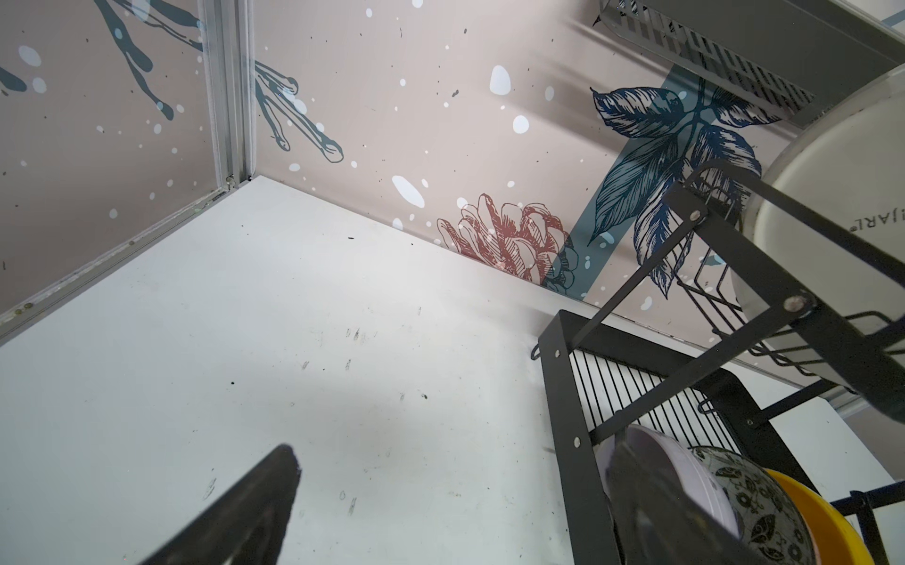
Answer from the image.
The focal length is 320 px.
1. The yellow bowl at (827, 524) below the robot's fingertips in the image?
Yes.
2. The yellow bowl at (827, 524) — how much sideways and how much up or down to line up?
Right 29.2 cm, then down 18.3 cm.
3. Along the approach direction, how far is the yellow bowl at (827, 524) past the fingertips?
7.3 cm.
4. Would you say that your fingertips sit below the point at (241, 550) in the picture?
No.
